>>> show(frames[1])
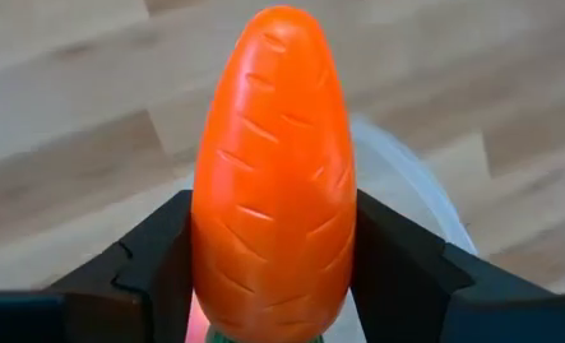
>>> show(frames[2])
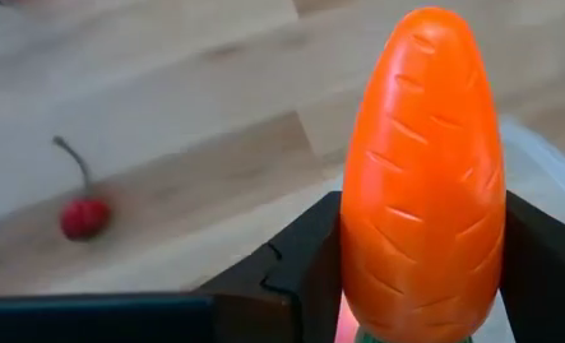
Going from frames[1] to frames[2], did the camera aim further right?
no

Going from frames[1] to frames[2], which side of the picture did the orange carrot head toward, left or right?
right

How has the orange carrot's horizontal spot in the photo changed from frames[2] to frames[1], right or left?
left

